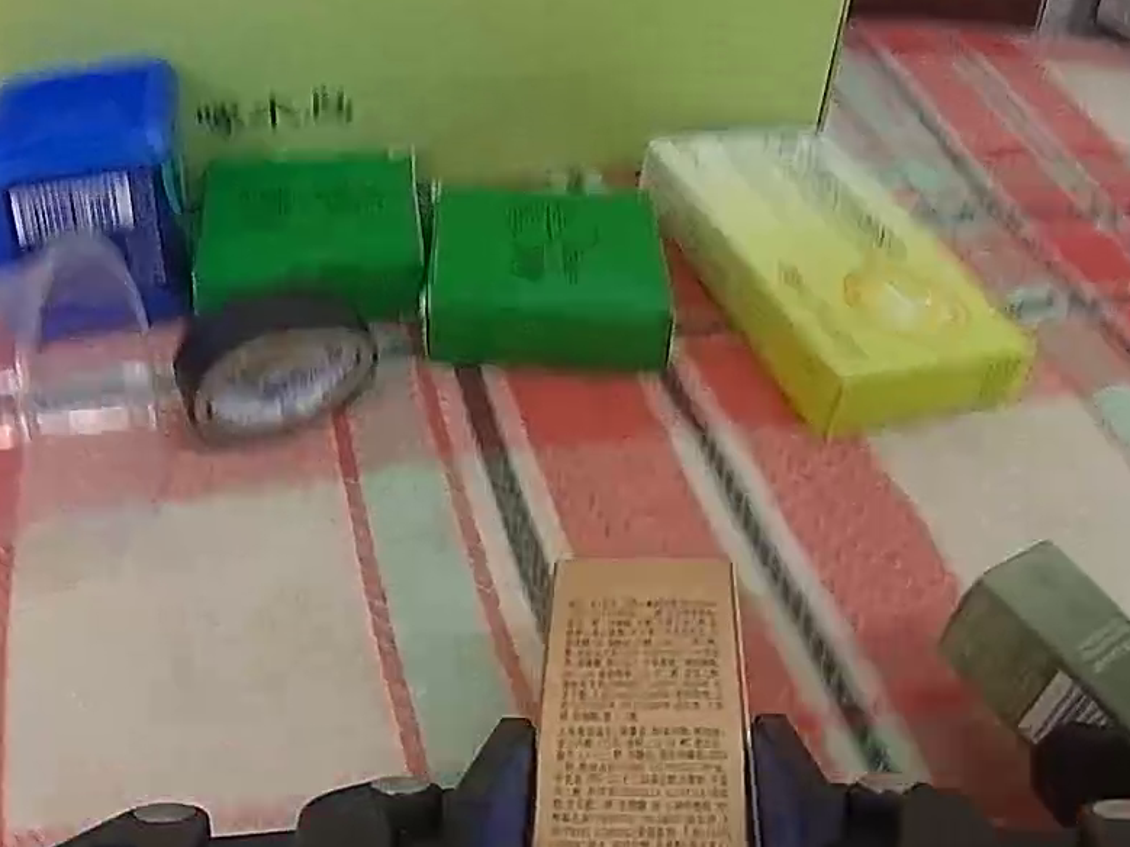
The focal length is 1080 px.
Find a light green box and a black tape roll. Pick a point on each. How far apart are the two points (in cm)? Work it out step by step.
Light green box: pixel (501, 48), depth: about 29.9 cm
Black tape roll: pixel (267, 363), depth: about 23.2 cm
Gap across the image: about 10.9 cm
Depth gap = 29.9 - 23.2 = 6.7 cm
Total distance = sqrt(gap across the image^2 + depth gap^2) = sqrt(10.9^2 + 6.7^2) = 12.8 cm
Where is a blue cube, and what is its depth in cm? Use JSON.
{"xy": [74, 153], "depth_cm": 22.6}
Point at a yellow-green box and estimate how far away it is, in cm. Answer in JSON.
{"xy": [863, 316], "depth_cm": 27.4}
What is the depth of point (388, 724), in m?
0.19
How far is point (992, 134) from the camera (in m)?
0.41
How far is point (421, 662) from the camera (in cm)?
20.5
